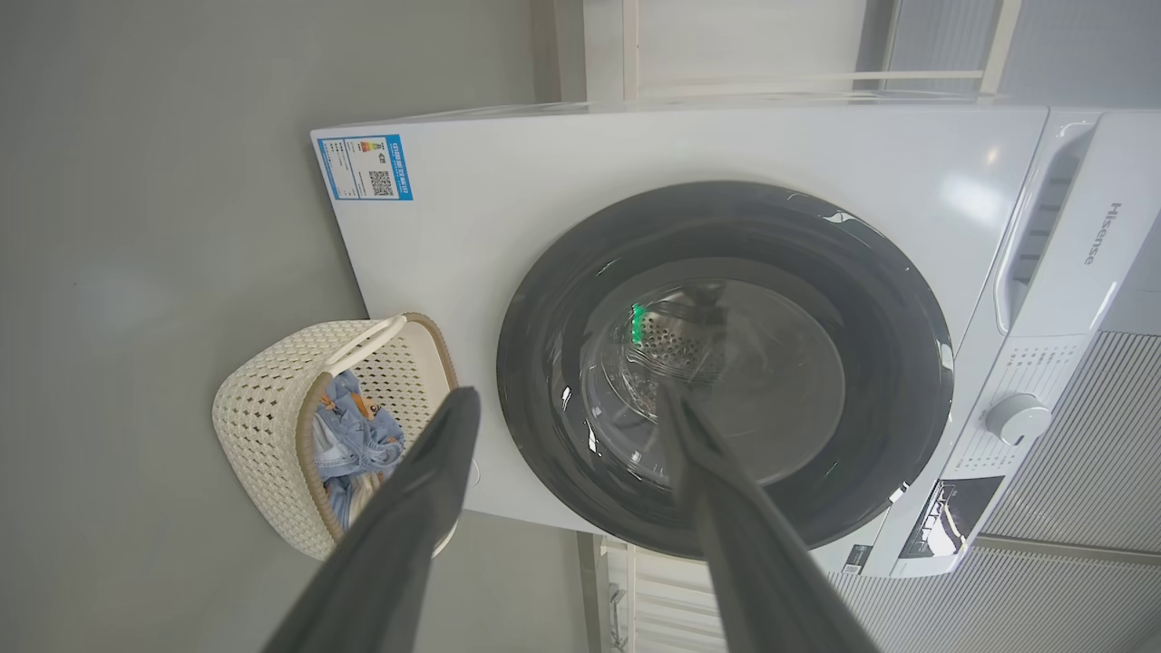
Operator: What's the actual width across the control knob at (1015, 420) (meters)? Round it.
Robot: 0.05 m
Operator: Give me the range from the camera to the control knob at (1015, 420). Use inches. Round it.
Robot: 17 in
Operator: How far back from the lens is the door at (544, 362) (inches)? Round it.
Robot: 20 in
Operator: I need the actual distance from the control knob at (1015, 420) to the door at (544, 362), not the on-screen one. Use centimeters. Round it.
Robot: 48 cm
